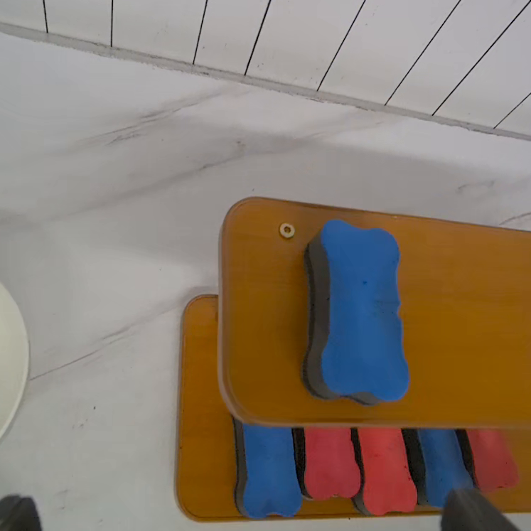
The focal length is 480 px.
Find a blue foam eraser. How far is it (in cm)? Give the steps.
Pixel: (433, 443)
Endpoints: (410, 471), (462, 458)
Size in pixels = sqrt((462 - 410)^2 + (471 - 458)^2) = 54 px
Actual size: about 3.5 cm
Depth = focal length * actual size / size in pixels = 480 * 3.5 / 54 = 31.1 cm
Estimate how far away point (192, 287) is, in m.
0.353
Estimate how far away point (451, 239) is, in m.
0.241
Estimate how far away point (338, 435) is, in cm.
30.6
